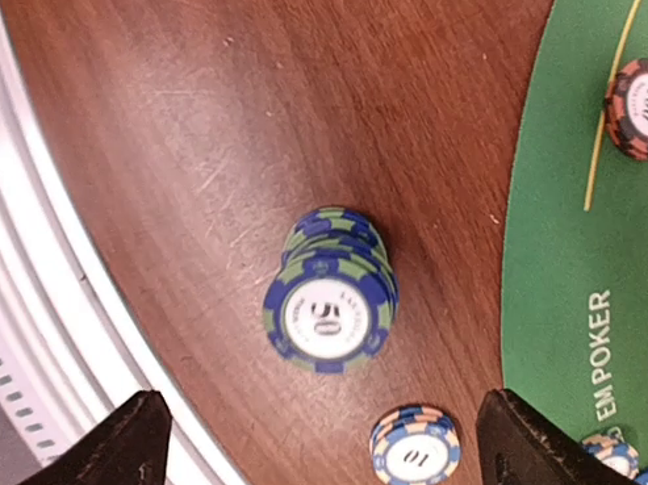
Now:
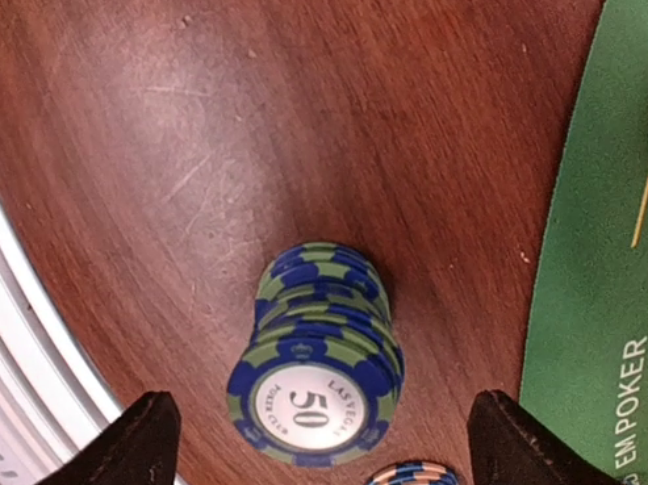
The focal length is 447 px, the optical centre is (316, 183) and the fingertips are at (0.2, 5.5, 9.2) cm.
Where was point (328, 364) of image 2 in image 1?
[341, 277]
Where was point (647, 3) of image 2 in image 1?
[586, 15]
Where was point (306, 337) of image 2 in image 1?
[324, 258]
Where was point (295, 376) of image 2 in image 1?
[315, 289]
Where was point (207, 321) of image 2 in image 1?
[242, 276]
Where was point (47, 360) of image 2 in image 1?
[99, 327]
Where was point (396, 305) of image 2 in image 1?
[392, 257]
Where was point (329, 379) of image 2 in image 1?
[341, 290]
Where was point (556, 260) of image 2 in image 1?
[520, 221]
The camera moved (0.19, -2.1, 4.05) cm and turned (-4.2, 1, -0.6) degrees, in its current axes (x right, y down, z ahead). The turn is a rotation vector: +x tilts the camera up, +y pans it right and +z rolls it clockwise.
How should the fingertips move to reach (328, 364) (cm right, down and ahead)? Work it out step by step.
Same point in image 1: (341, 277)
Lens distortion: small
With the camera's turn undone = (341, 277) rotated by (4.2, -1, 0.6) degrees = (332, 243)
Disparity in y = 243 - 364 = -121 px
Pixels from centre = 243 - 183 = 60 px
Depth = (focal length * move down - pixels from centre * move ahead) / disparity = (447 * (-2.1) - 60 * 4.05) / (-121) = (-938.7 - 243) / (-121) = -1181.7 / (-121) = 9.8 cm
Right of the camera ≈ 0.3 cm
Down from the camera ≈ 4.2 cm
From the fingertips = (right, down, depth) - fingertips = (0.3, 4.2, 9.8) - (0.2, 5.5, 9.2) = (0.1, -1.3, 0.6) cm
Would closing now pinch that exact spot? maybe
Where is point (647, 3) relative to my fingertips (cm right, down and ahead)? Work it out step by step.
Same point in image 1: (586, 15)
Lens distortion: too large to triangulate
Depth ≈ 11.0 cm
Right of the camera ≈ 10.8 cm
Down from the camera ≈ -5.9 cm
From the fingertips = (right, down, depth) - fingertips = (10.8, -5.9, 11.0) - (0.2, 5.5, 9.2) = (10.6, -11.4, 1.8) cm
Would closing now pinch that exact spot? no
